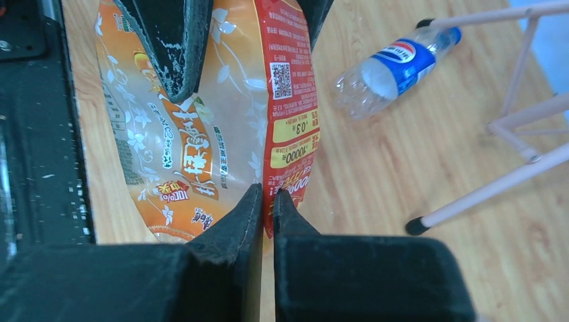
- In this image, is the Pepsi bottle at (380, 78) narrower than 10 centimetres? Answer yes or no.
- Yes.
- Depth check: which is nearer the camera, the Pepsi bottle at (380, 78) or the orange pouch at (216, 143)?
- the orange pouch
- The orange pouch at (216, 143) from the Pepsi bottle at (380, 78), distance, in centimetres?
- I get 28.6 centimetres.
